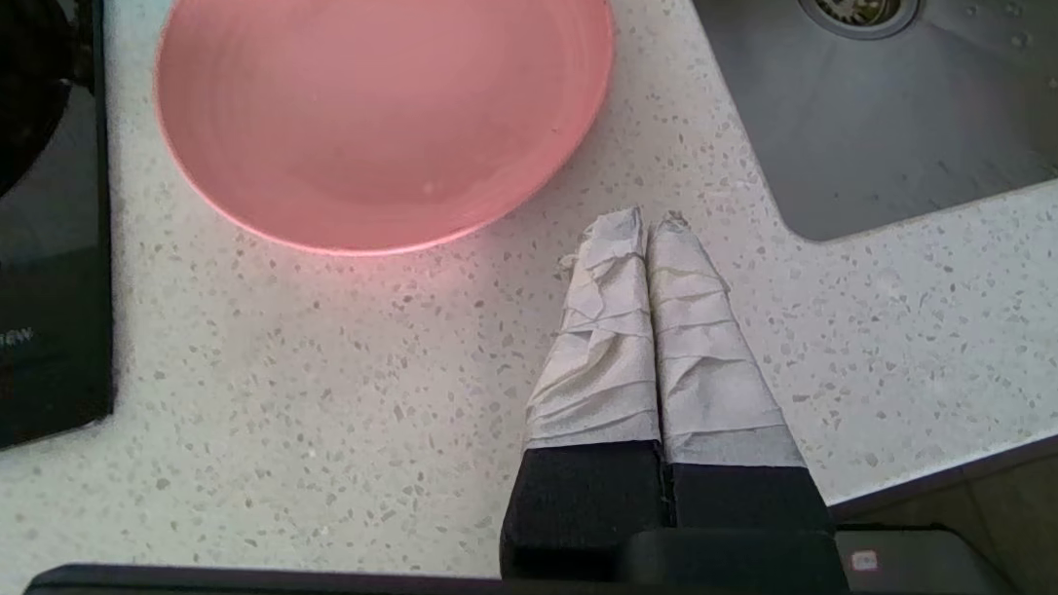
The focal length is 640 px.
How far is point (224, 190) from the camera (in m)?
0.25
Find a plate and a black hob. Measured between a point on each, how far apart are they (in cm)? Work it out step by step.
Plate: at (380, 72), depth ~ 29.4 cm
Black hob: at (19, 222), depth ~ 26.7 cm
Gap in the image plane ~ 16.0 cm
Depth gap = 29.4 - 26.7 = 2.7 cm
Distance = sqrt(gap in the image plane**2 + depth gap**2) = sqrt(16.0**2 + 2.7**2) = 16.2 cm
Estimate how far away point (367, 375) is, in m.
0.25
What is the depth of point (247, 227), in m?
0.24
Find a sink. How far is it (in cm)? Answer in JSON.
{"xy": [934, 95], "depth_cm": 55.2}
